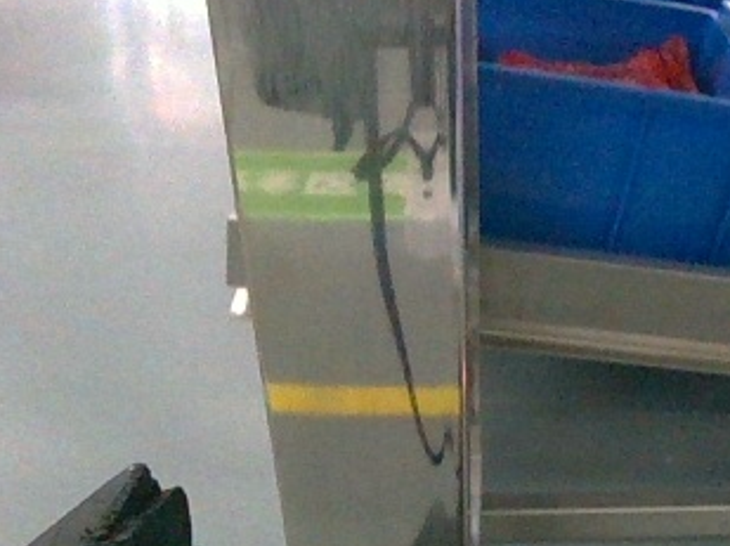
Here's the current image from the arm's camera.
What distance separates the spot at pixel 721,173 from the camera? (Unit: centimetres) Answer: It's roughly 83.4 centimetres from the lens.
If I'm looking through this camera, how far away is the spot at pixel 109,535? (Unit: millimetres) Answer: Depth: 87 millimetres.
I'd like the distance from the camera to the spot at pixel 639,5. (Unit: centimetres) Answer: Its depth is about 107.6 centimetres.
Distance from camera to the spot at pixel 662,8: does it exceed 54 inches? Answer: No.
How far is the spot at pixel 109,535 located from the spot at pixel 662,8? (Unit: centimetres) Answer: Just about 110.4 centimetres.
